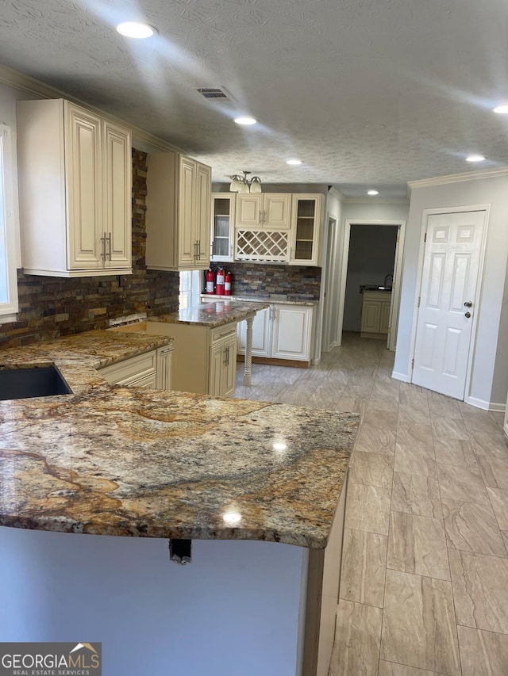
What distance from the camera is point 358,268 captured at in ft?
32.6

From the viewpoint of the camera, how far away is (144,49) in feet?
7.50

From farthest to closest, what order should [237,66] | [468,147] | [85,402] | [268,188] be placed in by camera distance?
[268,188]
[468,147]
[237,66]
[85,402]

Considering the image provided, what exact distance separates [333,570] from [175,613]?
0.68 meters

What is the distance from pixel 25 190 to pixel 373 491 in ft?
9.21

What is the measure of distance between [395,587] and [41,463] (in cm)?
178

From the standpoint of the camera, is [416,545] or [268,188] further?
[268,188]

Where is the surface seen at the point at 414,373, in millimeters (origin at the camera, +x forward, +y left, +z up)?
(5906, -1899, -422)

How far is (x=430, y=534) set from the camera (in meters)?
2.78

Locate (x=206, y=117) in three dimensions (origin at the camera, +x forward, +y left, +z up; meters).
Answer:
(3.40, 0.32, 1.50)

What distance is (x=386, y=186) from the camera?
6246 mm

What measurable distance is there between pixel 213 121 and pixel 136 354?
1.73 meters

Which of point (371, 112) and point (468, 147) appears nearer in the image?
point (371, 112)

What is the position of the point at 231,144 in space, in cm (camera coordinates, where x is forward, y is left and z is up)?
(421, 19, 163)

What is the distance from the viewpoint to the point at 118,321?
12.9 ft

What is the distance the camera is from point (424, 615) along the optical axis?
2.15 m

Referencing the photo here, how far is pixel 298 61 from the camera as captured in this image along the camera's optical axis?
2.34 metres

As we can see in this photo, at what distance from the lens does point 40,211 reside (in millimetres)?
2840

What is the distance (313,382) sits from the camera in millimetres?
5969

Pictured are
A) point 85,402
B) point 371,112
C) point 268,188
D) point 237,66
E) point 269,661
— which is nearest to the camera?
point 269,661

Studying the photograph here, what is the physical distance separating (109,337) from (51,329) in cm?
37

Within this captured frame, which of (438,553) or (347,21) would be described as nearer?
(347,21)

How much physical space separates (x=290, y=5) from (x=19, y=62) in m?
1.52
